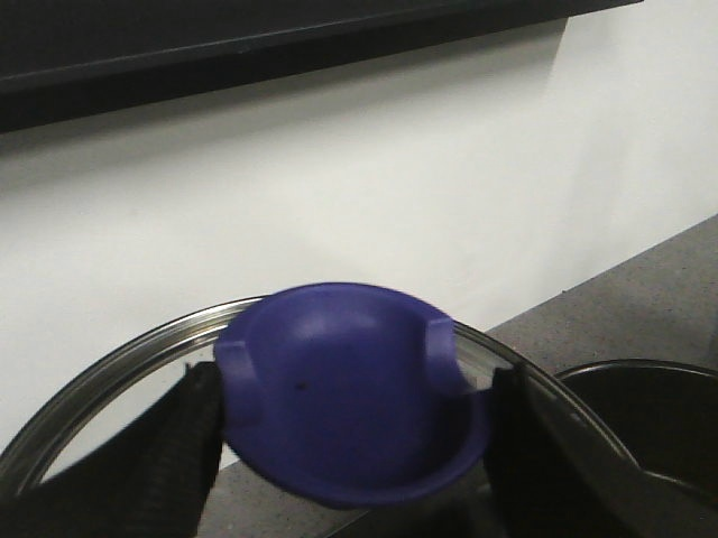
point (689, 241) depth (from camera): 67.3 centimeters
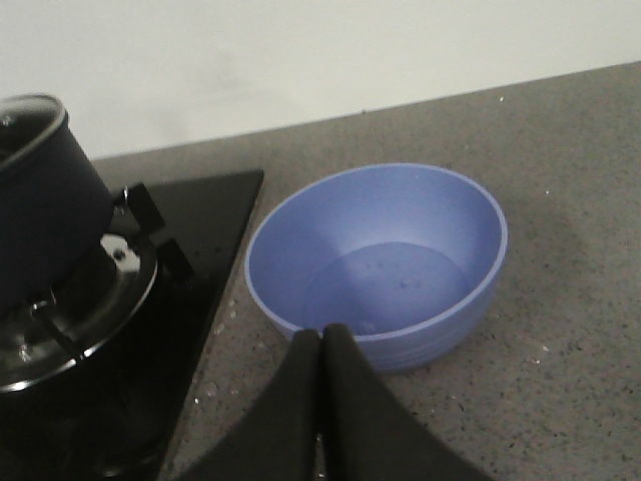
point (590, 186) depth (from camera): 37.6 centimeters
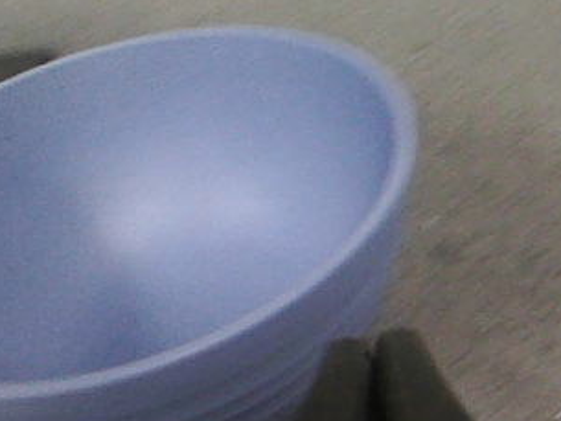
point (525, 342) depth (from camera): 25.9 centimeters
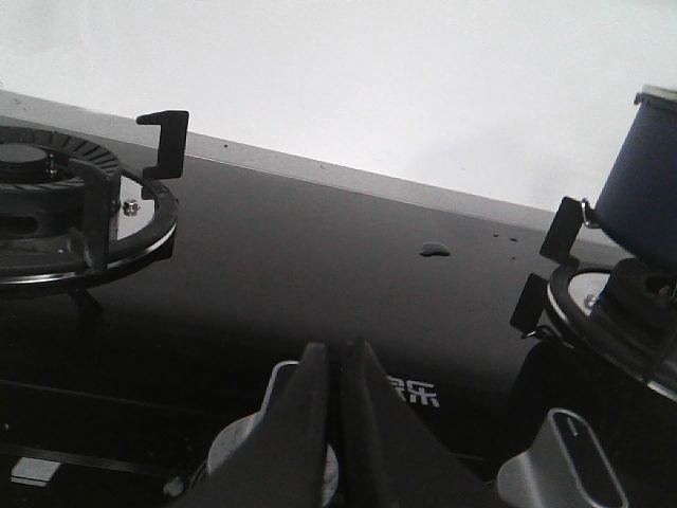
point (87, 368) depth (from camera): 21.0 centimeters
